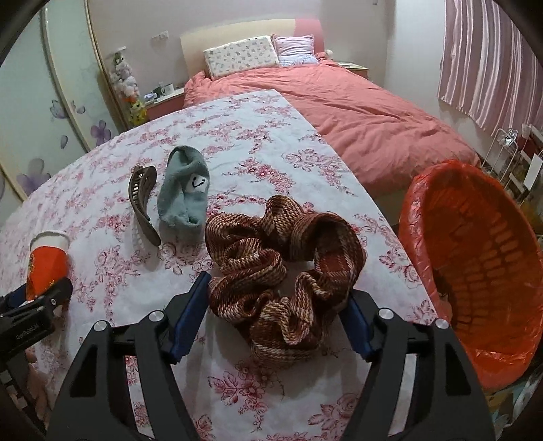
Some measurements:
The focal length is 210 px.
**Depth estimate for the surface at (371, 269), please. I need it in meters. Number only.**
0.126

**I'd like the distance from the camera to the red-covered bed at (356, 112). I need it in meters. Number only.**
0.878

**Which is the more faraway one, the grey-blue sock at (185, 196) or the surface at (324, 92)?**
surface at (324, 92)

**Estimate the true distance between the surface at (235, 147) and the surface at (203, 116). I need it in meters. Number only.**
0.143

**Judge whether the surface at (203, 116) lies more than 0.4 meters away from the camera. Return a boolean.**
false

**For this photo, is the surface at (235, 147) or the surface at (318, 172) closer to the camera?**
surface at (318, 172)

